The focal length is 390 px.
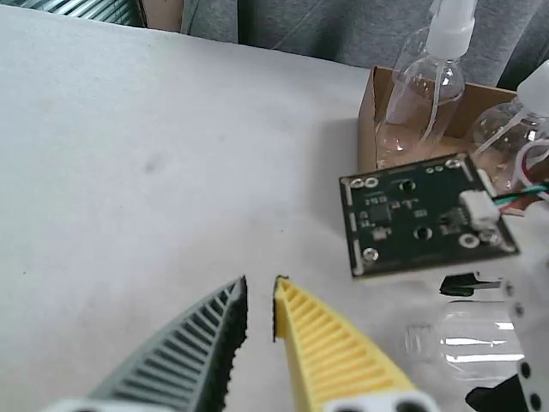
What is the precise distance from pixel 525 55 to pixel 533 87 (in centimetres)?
31.4

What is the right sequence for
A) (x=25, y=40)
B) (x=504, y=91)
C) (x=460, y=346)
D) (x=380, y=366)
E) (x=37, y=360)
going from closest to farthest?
(x=380, y=366)
(x=37, y=360)
(x=460, y=346)
(x=504, y=91)
(x=25, y=40)

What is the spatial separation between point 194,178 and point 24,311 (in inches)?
5.10

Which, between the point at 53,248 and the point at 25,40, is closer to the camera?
the point at 53,248

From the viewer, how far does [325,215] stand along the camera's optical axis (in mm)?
268

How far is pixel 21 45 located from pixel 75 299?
297 mm

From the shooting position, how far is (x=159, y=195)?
26.3cm

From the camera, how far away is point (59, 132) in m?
0.294

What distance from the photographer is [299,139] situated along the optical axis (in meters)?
0.326

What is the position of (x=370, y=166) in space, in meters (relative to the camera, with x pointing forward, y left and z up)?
(0.250, -0.061, 0.026)

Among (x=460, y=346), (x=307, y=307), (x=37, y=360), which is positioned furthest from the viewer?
(x=460, y=346)

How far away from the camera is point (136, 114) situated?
0.321 meters

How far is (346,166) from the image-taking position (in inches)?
12.09

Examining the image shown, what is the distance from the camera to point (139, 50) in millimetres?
392

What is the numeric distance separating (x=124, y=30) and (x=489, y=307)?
42.2 centimetres

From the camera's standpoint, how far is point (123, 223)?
0.243 meters

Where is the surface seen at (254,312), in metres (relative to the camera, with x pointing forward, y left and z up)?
(0.212, 0.012, -0.058)

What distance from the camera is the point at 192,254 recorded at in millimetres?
234

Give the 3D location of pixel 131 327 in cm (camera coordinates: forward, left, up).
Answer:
(19.9, 7.4, -6.2)

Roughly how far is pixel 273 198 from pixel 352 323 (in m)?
0.102

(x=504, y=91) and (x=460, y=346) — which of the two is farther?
(x=504, y=91)

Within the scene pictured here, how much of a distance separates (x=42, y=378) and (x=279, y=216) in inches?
6.14

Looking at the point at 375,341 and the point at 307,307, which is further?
the point at 375,341
